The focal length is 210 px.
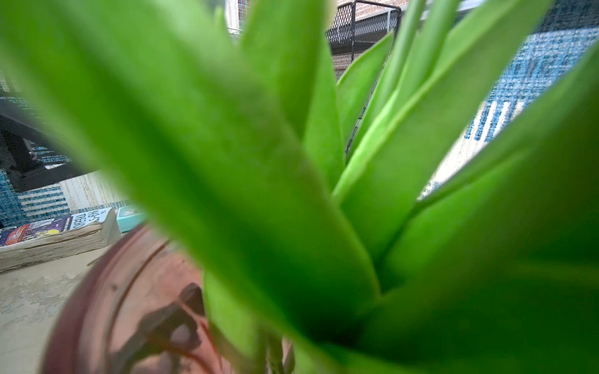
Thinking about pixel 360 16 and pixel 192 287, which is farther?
pixel 360 16

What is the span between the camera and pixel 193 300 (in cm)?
10.0

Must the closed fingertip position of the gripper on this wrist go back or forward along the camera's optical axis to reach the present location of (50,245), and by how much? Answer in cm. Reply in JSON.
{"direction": "forward", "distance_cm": 25.9}

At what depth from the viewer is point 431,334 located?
0.075 m

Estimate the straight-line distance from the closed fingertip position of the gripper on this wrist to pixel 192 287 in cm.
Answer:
5.0

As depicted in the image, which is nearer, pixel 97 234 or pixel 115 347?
pixel 115 347

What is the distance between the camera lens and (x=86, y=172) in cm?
17.5

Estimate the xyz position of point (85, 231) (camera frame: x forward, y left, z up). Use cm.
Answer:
(37.6, 37.7, -7.9)

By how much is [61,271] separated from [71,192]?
0.894ft

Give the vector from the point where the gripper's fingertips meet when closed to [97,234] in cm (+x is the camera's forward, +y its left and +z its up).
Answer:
(28.6, 35.8, -3.5)

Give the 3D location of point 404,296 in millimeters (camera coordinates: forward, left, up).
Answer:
(75, -38, -37)

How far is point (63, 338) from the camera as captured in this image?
0.253 feet

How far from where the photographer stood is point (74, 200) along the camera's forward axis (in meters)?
0.517

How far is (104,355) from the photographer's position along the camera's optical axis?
5.9 cm

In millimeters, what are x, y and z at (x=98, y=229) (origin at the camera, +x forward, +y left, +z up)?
(384, 362, -77)

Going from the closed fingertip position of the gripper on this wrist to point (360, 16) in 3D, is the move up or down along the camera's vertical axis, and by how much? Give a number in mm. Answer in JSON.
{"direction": "up", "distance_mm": 379}

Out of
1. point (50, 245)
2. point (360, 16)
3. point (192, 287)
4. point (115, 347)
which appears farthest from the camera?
point (360, 16)

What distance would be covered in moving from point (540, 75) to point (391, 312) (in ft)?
1.372

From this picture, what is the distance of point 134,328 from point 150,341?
0.025m

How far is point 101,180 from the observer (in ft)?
1.758

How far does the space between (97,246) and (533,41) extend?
75.3 centimetres

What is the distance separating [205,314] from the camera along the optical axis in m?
0.092

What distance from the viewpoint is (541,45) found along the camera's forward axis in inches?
11.26

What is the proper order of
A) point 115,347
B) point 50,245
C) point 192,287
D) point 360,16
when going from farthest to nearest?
point 360,16 > point 50,245 > point 192,287 > point 115,347

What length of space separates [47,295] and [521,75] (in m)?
0.738

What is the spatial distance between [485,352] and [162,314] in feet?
0.361
